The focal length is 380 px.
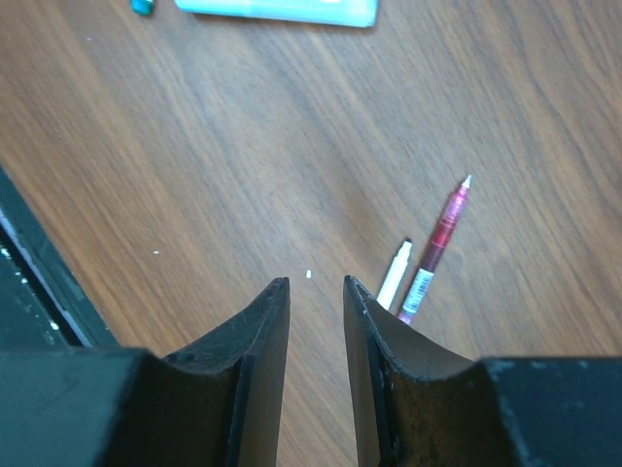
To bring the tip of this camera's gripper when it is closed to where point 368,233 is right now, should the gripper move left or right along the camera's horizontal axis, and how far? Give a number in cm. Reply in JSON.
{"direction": "right", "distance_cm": 3.4}

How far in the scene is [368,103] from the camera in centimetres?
23.5

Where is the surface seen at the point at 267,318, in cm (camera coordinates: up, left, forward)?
(-2.1, 1.3, 10.0)

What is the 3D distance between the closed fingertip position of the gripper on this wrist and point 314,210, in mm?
111

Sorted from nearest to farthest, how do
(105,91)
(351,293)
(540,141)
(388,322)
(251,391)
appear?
(251,391), (388,322), (351,293), (540,141), (105,91)

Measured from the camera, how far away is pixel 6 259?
0.288 metres

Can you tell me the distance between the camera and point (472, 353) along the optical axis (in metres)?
0.261

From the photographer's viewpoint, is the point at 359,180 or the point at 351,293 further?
the point at 359,180

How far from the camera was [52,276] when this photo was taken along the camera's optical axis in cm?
29.0

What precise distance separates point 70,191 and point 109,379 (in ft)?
0.957

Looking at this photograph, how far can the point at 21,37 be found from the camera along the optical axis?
253 millimetres

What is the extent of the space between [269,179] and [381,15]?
0.120 metres

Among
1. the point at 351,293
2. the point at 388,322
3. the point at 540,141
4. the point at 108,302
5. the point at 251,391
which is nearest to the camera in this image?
the point at 251,391

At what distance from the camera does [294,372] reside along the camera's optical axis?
0.921 ft

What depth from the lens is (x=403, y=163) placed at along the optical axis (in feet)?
0.789

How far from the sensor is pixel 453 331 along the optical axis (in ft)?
0.850

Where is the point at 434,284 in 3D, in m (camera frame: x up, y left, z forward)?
(-0.030, -0.077, 0.254)

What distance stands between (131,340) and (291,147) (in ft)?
0.628

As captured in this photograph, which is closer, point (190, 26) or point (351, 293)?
point (351, 293)

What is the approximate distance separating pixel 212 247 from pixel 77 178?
0.358ft

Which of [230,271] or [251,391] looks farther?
[230,271]

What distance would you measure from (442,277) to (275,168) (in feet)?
0.431

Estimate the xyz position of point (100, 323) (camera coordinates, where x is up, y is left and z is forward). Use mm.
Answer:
(-65, 169, 293)

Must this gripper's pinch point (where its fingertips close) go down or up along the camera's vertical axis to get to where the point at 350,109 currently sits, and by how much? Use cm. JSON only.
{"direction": "up", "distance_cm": 9.9}

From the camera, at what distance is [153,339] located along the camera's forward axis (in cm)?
29.0

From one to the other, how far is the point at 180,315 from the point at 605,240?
0.954 ft

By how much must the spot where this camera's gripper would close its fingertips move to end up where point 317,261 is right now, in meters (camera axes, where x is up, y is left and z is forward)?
(0.003, 0.000, 0.111)
